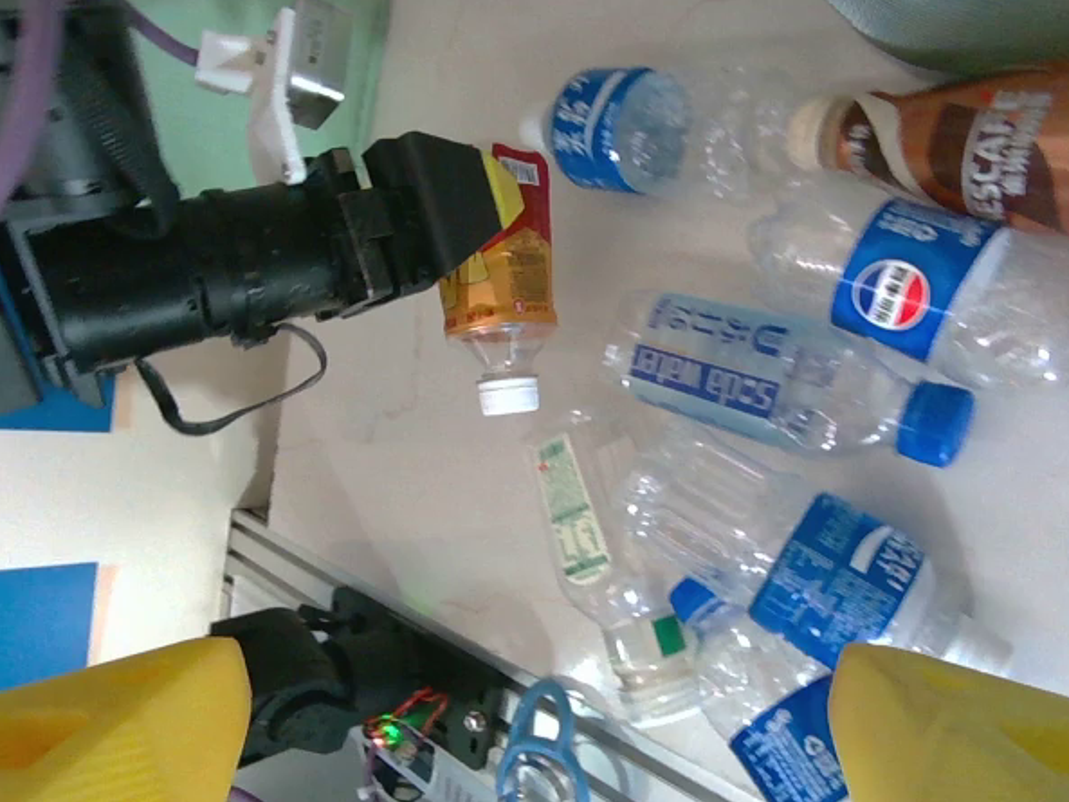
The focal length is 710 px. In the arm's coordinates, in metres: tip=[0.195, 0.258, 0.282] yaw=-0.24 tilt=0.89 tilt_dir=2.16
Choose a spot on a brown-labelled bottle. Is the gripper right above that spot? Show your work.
Brown-labelled bottle: at (985, 143)
Where the gripper would land: (972, 549)
Offset right in the image ≈ 0.021 m
Offset up in the image ≈ 0.147 m
Image right, in the arm's axes = (cos(yaw), sin(yaw)) = (cos(-0.24), sin(-0.24)) = (0.971, -0.238)
Image up, in the arm's axes = (-sin(yaw), cos(yaw)) = (0.238, 0.971)
Move = offset right × image right + offset up × image up = 0.021 × (0.971, -0.238) + 0.147 × (0.238, 0.971) = (0.055, 0.138) m
New position = tip + move = (0.195, 0.258) + (0.055, 0.138) = (0.250, 0.396) m
Length of the move = √(0.055² + 0.138²) = 0.149 m
Lined up (within 0.02 m)? 0.149 ≥ 0.02, so no
